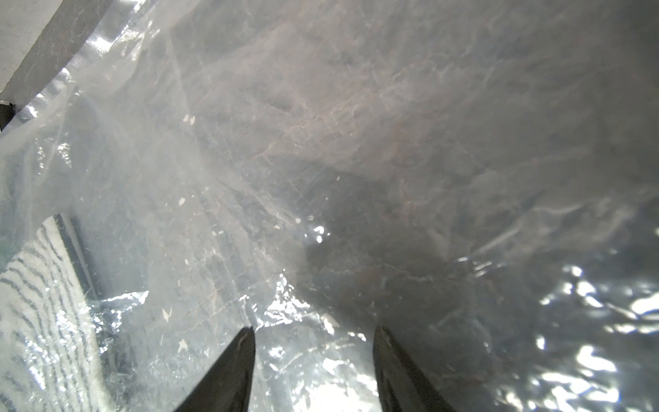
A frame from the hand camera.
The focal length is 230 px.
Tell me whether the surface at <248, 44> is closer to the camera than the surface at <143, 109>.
Yes.
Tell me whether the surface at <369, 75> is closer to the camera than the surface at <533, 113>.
No.
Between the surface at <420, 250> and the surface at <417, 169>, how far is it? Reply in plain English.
I get 3.0 centimeters.
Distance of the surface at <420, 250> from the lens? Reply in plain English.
I'd say 9.1 centimeters.
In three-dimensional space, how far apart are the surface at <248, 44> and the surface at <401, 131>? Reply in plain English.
Somewhere around 10.2 centimeters.
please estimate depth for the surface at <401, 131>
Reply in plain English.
Estimated at 9.6 centimeters.
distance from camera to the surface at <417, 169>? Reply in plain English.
Estimated at 9.3 centimeters.
